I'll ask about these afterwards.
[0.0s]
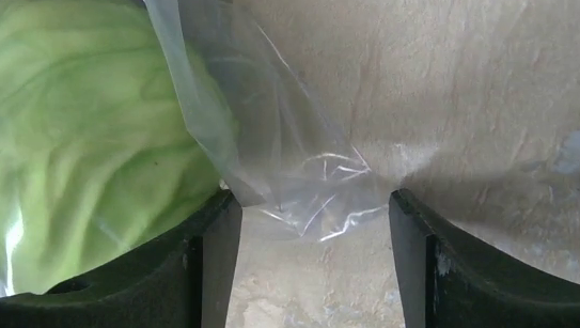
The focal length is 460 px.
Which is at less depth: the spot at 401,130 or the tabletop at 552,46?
the tabletop at 552,46
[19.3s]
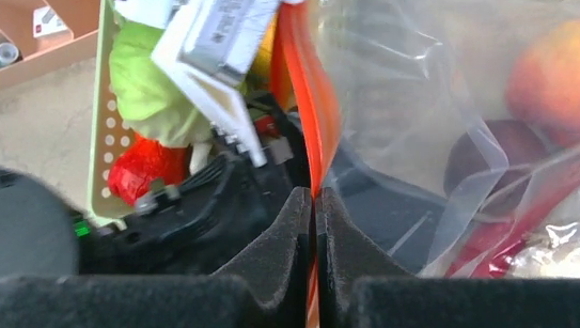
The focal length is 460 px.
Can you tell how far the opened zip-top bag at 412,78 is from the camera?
33.7 centimetres
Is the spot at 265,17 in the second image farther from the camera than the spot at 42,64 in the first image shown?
yes
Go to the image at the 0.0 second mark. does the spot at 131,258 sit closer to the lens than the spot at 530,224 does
yes
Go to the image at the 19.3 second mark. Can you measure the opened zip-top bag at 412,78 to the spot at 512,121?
7.7 centimetres
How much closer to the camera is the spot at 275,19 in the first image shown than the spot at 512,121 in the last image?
15.9 centimetres
